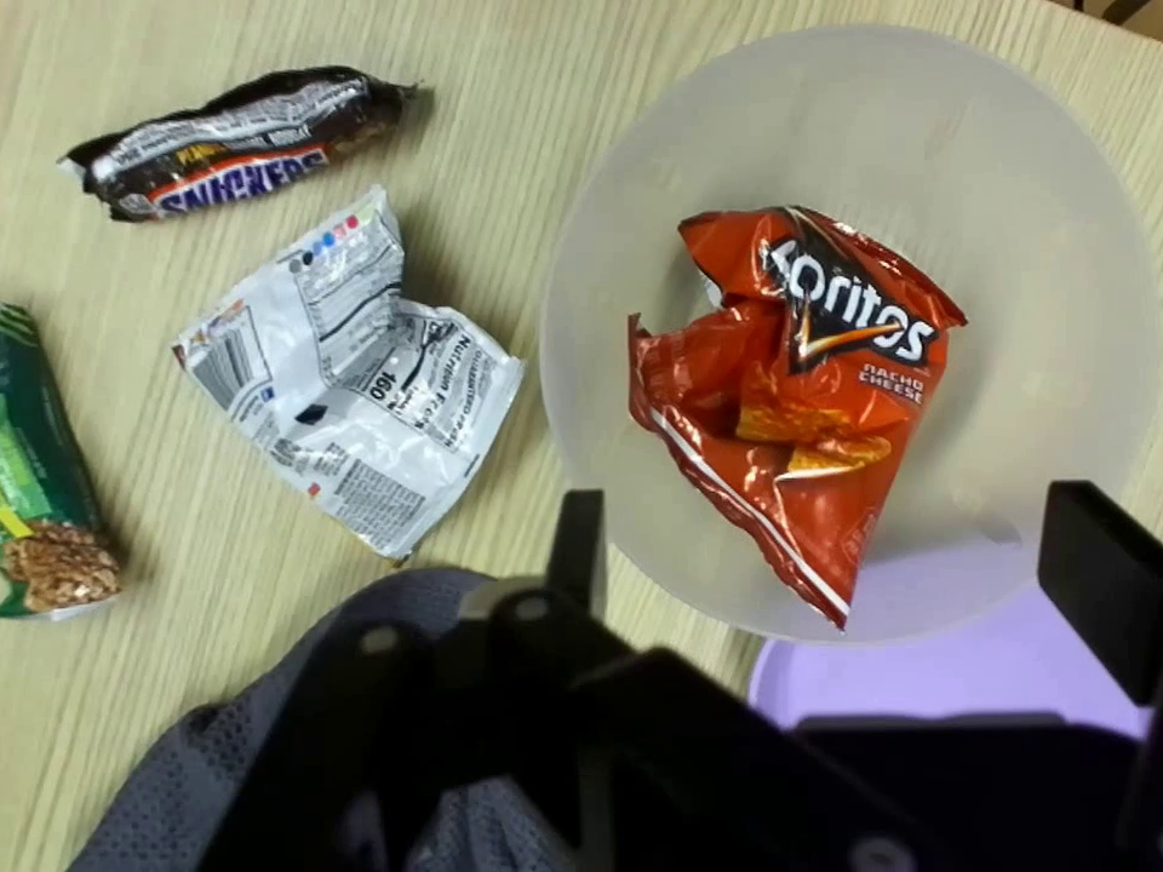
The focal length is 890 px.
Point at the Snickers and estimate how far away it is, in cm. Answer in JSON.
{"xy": [242, 145], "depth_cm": 34.7}
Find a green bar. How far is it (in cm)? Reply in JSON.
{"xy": [12, 447], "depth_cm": 36.8}
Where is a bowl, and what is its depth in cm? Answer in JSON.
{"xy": [1040, 244], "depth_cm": 33.5}
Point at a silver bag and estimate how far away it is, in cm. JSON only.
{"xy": [364, 374], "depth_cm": 34.9}
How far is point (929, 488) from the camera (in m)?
0.370
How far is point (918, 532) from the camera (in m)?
0.360
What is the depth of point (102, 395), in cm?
39.1
